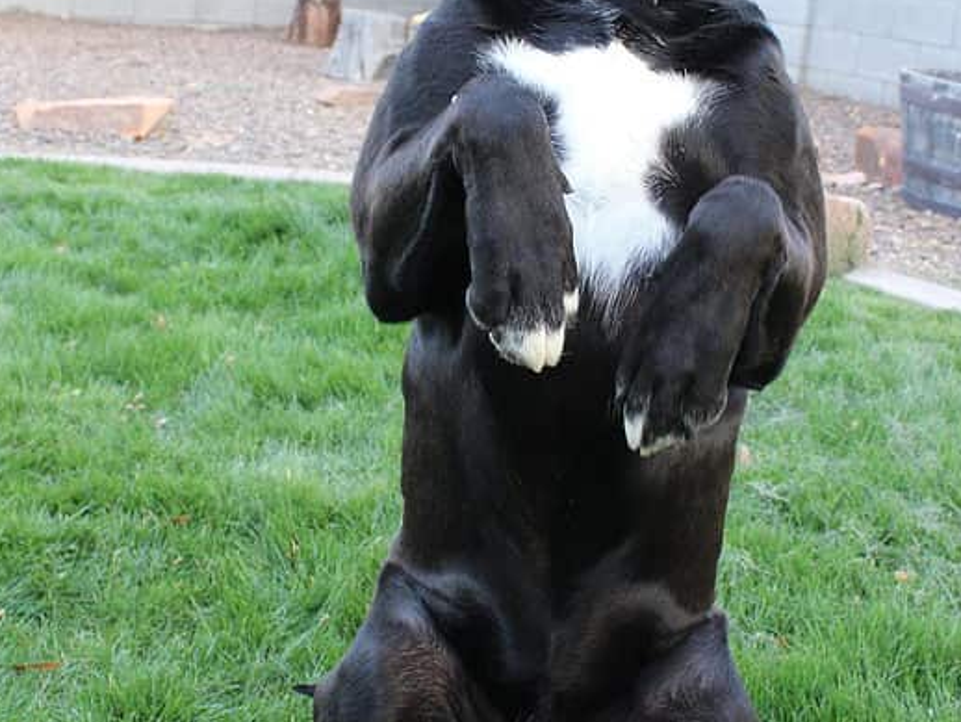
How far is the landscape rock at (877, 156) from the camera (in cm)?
766.4
